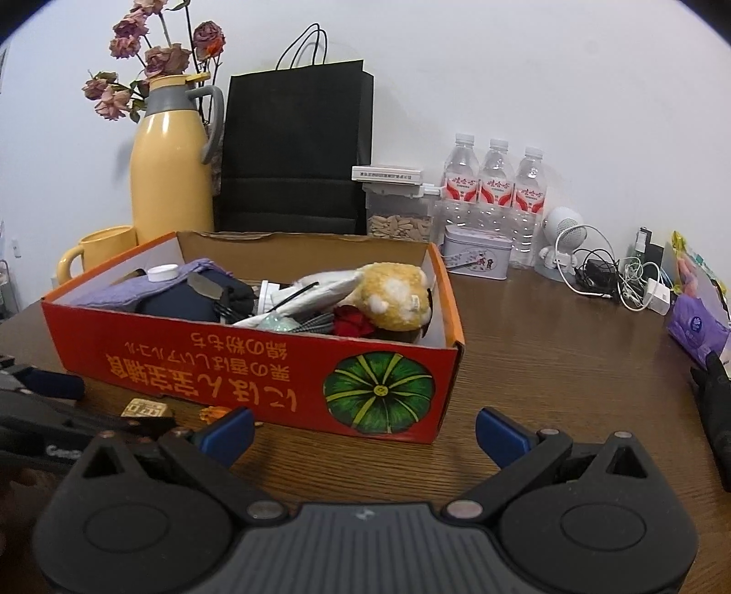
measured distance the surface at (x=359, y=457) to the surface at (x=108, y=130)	1035 mm.
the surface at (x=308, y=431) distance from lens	202 mm.
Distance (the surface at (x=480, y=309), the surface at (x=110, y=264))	420 mm.
